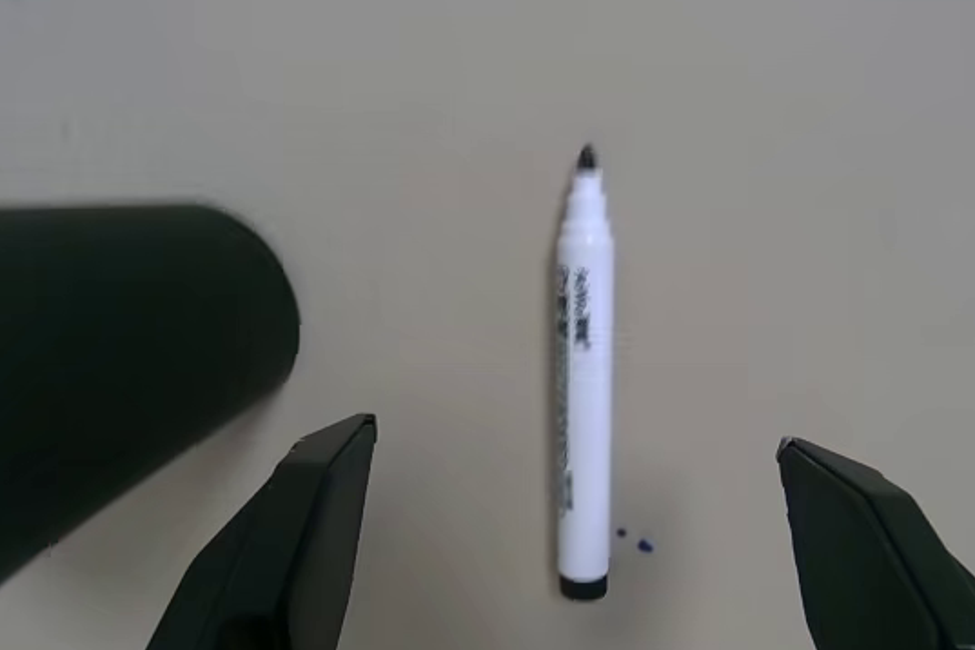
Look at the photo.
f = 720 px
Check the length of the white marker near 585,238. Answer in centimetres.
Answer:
11.9 cm.
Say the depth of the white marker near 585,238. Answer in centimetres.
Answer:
16.8 cm.
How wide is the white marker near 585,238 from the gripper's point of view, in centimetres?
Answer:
1.4 cm.
